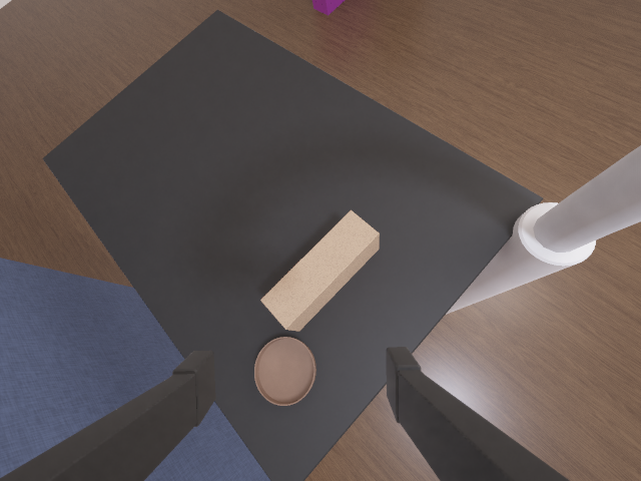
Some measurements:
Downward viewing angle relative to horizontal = 68°
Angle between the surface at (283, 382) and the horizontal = 0°
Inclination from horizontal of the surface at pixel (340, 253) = 0°
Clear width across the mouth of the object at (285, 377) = 0.083 m
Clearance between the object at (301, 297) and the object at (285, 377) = 0.010 m
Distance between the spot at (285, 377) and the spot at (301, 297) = 0.125 m
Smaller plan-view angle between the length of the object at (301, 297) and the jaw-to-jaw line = 43°
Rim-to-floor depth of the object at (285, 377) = 0.011 m
